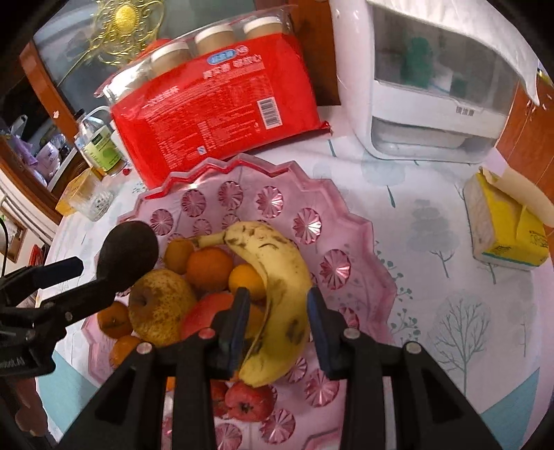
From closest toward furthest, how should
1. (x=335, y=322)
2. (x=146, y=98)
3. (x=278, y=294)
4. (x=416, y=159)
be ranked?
(x=335, y=322)
(x=278, y=294)
(x=146, y=98)
(x=416, y=159)

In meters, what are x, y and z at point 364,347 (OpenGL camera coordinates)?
(0.033, -0.042, -0.068)

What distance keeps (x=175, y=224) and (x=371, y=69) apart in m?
0.259

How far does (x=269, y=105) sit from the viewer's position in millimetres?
232

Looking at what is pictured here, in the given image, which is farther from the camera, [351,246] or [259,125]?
[259,125]

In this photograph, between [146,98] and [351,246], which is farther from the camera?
[146,98]

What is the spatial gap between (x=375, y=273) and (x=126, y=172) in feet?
1.626

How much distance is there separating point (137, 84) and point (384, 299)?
1.169ft

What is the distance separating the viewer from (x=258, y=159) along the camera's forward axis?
0.183m

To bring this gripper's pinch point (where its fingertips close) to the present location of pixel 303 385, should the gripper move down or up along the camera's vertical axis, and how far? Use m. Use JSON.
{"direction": "down", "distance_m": 0.065}

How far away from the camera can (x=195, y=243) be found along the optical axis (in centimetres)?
18.4

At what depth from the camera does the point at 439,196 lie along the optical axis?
0.673 feet

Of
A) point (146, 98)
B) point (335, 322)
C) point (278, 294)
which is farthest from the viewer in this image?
point (146, 98)

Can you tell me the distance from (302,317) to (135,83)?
0.337m

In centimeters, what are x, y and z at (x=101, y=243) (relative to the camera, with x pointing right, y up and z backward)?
(-31.7, -0.9, -28.2)

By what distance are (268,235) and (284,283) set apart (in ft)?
0.145

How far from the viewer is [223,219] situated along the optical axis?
0.694 feet

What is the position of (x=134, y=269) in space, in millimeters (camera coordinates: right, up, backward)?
(-129, -28, -158)

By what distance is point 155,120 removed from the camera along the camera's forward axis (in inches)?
8.24

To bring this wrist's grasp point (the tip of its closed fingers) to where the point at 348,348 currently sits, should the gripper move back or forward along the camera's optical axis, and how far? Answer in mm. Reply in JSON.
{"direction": "back", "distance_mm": 58}

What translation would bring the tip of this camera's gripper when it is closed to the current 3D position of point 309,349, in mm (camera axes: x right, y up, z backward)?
(22, -46, -11)

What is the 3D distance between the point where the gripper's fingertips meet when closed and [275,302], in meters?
0.006

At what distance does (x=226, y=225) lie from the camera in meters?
0.211

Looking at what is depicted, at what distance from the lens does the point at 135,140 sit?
0.222m

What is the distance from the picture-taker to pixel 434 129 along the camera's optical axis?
0.613ft

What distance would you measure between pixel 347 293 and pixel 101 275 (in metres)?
0.208

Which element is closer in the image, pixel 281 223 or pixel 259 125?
pixel 281 223
